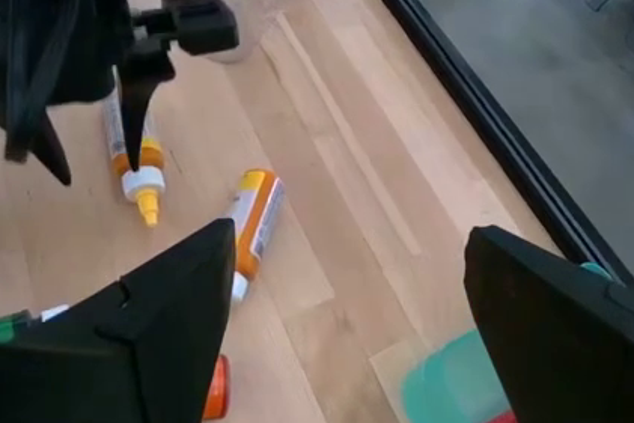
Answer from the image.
Query: Lateral offset, tool tip to the yellow cap at (148, 197)?
Result: 11.9 cm to the left
Query: would 10 cm of forward travel leave the gripper short of the yellow cap at (148, 197)
Result: yes
